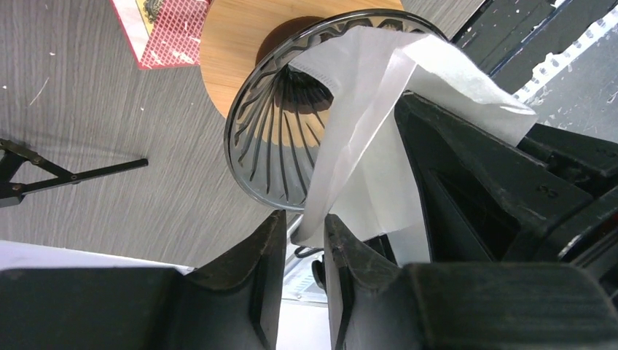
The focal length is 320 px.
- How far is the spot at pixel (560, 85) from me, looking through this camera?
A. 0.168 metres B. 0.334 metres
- B
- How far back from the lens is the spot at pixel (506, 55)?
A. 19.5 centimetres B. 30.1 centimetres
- B
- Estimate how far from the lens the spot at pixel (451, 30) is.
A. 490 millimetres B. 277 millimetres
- B
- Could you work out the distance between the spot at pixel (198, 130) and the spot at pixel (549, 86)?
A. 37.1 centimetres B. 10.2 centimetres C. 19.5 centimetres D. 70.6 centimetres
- A
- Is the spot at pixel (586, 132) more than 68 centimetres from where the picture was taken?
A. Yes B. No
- B
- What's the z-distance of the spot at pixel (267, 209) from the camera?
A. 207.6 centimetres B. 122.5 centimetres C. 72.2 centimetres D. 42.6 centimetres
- D
